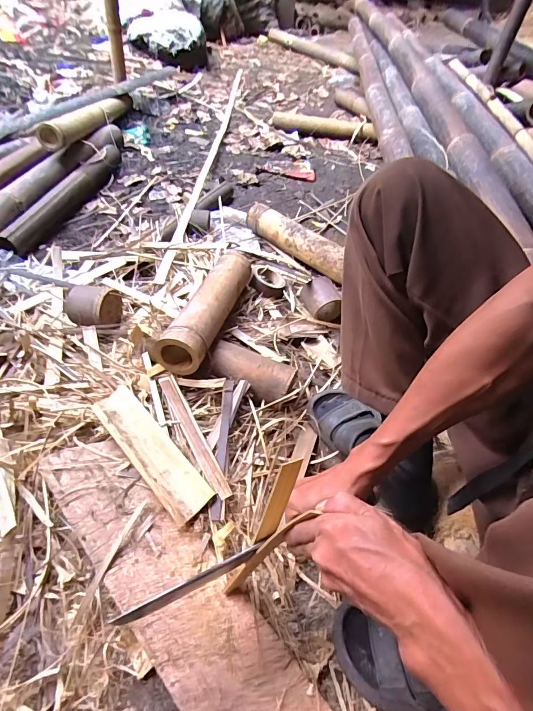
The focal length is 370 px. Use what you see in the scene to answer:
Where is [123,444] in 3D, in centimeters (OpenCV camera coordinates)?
(-21.0, 13.1, 54.4)

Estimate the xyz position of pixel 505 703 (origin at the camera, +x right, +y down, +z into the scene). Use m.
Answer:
(0.138, 0.201, 0.214)

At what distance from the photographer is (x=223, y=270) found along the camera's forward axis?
30.33 inches

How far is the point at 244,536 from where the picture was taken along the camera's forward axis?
0.508 meters

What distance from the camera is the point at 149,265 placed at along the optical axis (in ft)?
2.879

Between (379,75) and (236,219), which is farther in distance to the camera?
(379,75)

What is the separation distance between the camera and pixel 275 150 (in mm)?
1450

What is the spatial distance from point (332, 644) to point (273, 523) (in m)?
0.217

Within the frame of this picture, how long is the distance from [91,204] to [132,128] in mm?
497

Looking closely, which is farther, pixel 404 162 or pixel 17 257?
pixel 17 257

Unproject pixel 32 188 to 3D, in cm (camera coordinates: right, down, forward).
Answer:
(-62.8, -44.7, 99.5)

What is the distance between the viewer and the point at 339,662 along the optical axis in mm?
451

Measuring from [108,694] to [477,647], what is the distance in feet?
1.369

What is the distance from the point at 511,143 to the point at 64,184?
1.309 metres

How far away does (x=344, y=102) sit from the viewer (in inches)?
73.29

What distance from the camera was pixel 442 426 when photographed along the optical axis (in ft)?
1.160

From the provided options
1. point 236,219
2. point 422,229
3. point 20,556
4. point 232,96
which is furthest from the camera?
point 232,96

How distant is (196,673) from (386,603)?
0.278 m

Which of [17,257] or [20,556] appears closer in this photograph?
[20,556]

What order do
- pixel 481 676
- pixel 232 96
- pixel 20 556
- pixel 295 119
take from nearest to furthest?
pixel 481 676 → pixel 20 556 → pixel 295 119 → pixel 232 96

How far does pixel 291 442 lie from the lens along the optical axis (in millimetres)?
651

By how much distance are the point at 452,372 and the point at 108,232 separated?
3.181 feet

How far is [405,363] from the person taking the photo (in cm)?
43.1
